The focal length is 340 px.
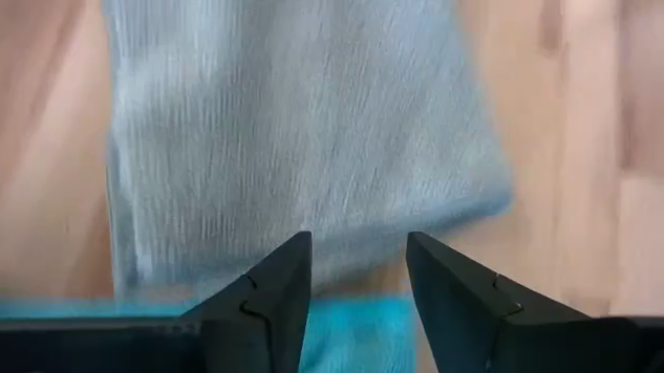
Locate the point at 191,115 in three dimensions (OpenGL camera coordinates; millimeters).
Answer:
(-53, 27, -129)

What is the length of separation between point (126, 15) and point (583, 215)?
225 millimetres

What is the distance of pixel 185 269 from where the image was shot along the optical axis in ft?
0.39

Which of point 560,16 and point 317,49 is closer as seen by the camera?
point 317,49

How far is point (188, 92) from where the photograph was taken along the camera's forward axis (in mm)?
130

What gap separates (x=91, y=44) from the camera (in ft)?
0.41

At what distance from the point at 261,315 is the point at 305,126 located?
0.10 meters

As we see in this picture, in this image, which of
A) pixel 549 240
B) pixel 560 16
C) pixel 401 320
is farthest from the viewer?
pixel 560 16

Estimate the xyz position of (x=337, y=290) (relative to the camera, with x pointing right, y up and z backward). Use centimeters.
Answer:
(0.2, -4.0, -13.0)

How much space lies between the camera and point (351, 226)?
0.14m

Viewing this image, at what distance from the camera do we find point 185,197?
0.12m

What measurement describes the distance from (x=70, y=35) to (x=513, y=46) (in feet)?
0.66

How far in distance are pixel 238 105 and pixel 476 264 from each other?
10.3 cm

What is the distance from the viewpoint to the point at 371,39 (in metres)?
0.16

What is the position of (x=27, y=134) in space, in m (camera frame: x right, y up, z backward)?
(-0.102, 0.017, -0.113)

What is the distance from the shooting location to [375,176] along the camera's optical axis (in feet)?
0.47

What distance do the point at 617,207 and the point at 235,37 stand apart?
0.680 feet

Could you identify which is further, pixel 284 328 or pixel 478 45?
pixel 478 45

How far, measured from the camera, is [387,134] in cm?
14.9

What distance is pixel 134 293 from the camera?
11.2cm

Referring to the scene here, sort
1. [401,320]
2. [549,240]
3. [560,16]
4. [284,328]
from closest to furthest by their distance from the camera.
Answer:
[284,328], [401,320], [549,240], [560,16]

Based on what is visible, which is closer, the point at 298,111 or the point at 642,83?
the point at 298,111

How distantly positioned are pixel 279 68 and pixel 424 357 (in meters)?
0.13
